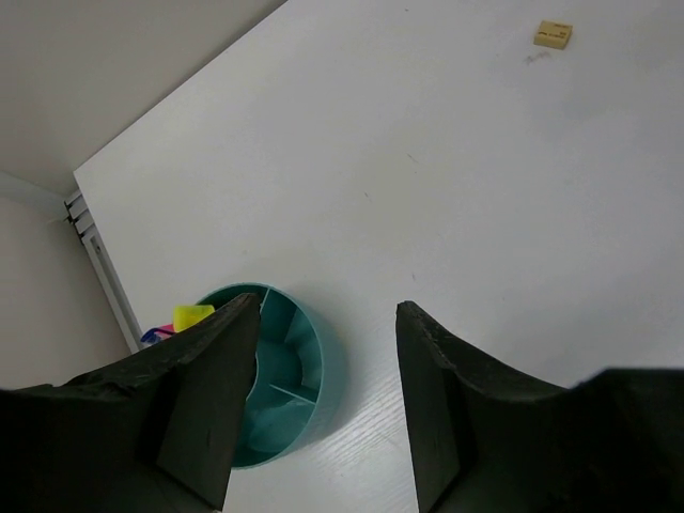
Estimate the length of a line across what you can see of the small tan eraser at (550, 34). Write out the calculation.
Physical span ≈ 3.3 cm
Endpoints: (537, 31), (569, 38)
Span in pixels = √((569 - 537)² + (38 - 31)²) = 33 px
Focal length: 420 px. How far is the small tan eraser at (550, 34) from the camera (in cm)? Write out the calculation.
Depth = focal length × physical span / span in pixels = 420 × 3.3 / 33 = 42.0 cm
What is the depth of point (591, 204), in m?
0.40
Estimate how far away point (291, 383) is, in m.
0.36
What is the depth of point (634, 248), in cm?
37.4
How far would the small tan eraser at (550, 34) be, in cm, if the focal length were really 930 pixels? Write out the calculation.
Depth = focal length × physical span / span in pixels = 930 × 3.3 / 33 = 93.0 cm
